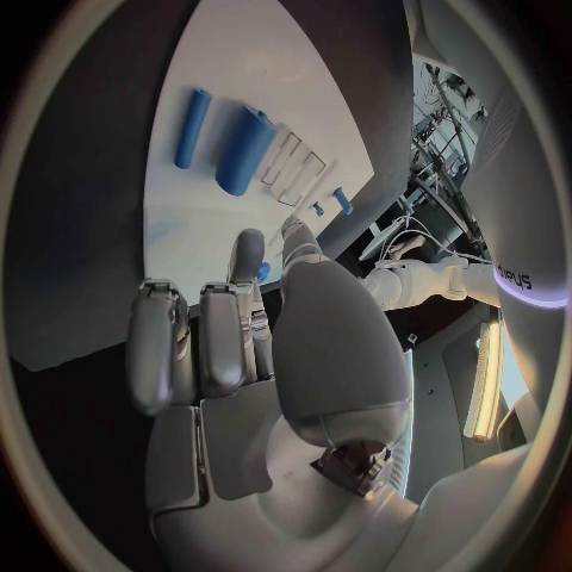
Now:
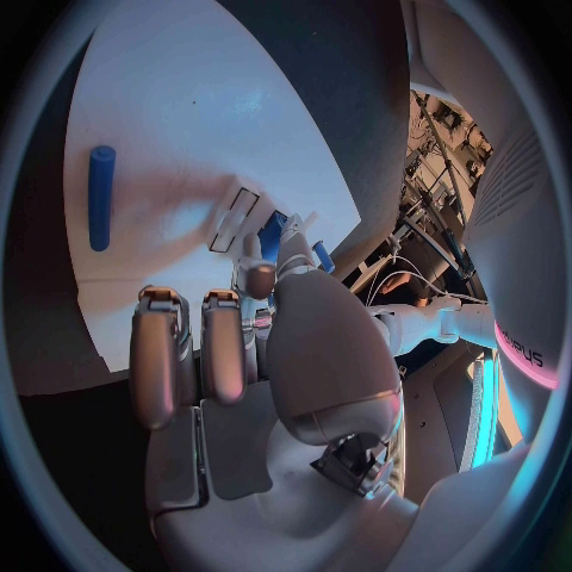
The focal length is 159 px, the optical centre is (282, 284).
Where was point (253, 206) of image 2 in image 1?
[295, 148]
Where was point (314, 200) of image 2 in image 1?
[336, 149]
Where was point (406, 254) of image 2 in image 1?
[419, 217]
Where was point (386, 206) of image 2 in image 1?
[397, 163]
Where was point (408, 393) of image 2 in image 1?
[417, 362]
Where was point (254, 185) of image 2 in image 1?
[296, 132]
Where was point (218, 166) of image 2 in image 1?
[275, 115]
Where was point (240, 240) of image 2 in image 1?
[283, 175]
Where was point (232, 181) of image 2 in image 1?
[283, 127]
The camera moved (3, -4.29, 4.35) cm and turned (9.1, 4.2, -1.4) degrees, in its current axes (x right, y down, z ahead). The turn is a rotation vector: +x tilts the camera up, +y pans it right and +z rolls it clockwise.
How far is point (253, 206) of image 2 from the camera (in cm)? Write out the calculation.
In image 1: (295, 148)
Lens distortion: too large to triangulate
Depth ~ 12.2 cm
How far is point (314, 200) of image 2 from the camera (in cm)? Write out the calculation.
In image 1: (336, 149)
Lens distortion: too large to triangulate
Depth ~ 17.8 cm
